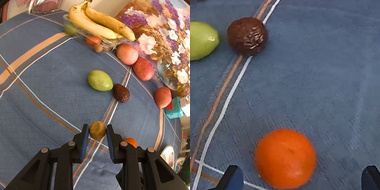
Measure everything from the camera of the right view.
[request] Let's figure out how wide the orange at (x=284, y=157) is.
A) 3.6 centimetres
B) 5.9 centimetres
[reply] A) 3.6 centimetres
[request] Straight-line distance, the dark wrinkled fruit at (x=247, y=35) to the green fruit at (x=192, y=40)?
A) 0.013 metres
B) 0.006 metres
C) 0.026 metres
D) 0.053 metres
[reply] D) 0.053 metres
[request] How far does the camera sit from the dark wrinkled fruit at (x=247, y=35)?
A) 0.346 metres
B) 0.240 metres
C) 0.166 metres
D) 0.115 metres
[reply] C) 0.166 metres
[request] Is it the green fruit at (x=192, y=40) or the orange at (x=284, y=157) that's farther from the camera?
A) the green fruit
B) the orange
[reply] A) the green fruit
